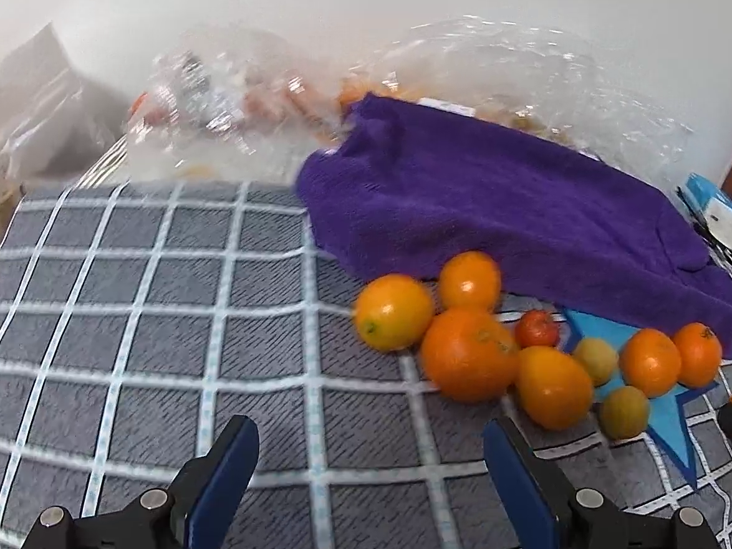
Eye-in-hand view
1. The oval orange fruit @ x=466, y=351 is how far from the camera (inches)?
Roughly 5.5 in
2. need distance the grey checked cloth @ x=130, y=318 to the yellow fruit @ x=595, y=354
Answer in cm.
Roughly 21.5 cm
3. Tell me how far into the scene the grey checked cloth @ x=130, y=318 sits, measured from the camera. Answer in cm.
Roughly 14.6 cm
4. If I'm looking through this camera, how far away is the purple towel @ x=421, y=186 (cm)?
Roughly 25.7 cm
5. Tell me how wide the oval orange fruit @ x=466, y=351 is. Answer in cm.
Roughly 3.9 cm
